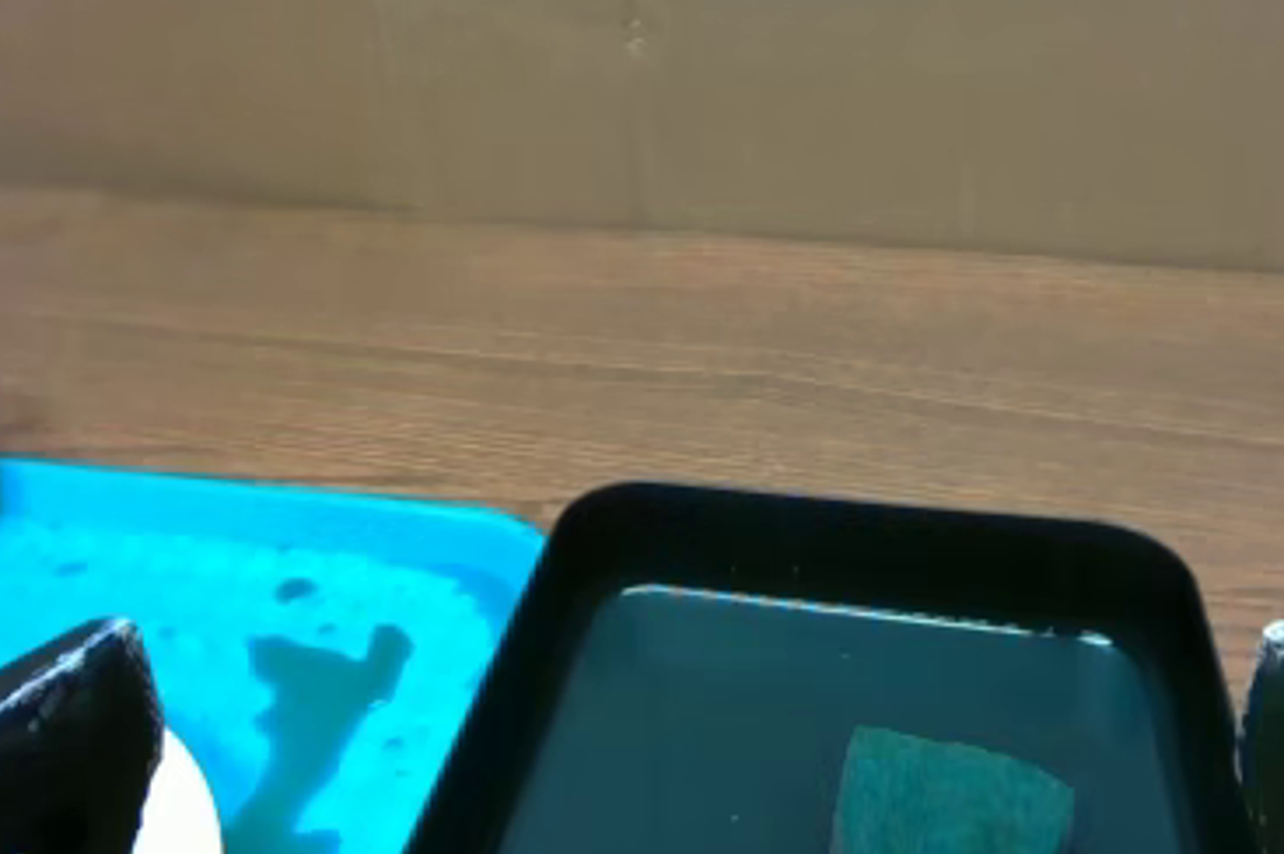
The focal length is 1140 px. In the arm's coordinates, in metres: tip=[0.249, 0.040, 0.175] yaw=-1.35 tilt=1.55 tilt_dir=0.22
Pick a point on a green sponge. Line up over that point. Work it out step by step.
Green sponge: at (956, 824)
Where the gripper would land: below the image
Offset right in the image ≈ 0.058 m
Offset up in the image ≈ 0.110 m
Image right, in the arm's axes = (cos(yaw), sin(yaw)) = (cos(-1.35), sin(-1.35)) = (0.219, -0.976)
Image up, in the arm's axes = (-sin(yaw), cos(yaw)) = (0.976, 0.219)
Move = offset right × image right + offset up × image up = 0.058 × (0.219, -0.976) + 0.110 × (0.976, 0.219) = (0.120, -0.033) m
New position = tip + move = (0.249, 0.040) + (0.120, -0.033) = (0.369, 0.007) m
Distance to move = √(0.120² + (-0.033)²) = 0.124 m
Lined up before moving (within 0.02 m)? 0.124 ≥ 0.02, so no
